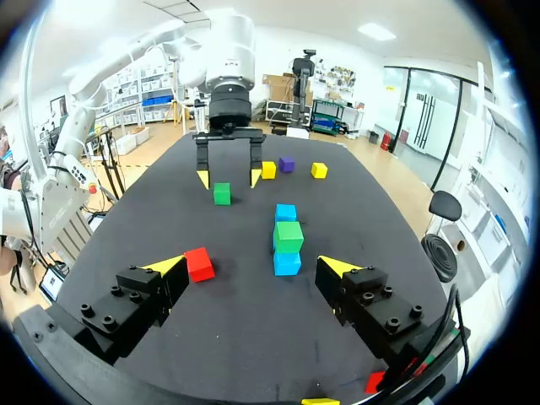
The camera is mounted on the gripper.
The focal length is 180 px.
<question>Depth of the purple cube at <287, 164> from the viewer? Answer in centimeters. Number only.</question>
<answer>44</answer>
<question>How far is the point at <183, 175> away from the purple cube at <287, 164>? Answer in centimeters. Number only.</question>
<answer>26</answer>
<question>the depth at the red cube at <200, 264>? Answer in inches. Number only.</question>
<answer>8</answer>
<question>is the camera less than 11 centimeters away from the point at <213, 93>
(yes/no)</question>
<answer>no</answer>
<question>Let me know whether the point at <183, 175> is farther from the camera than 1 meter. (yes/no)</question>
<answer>no</answer>
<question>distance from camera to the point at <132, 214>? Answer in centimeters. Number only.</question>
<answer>28</answer>
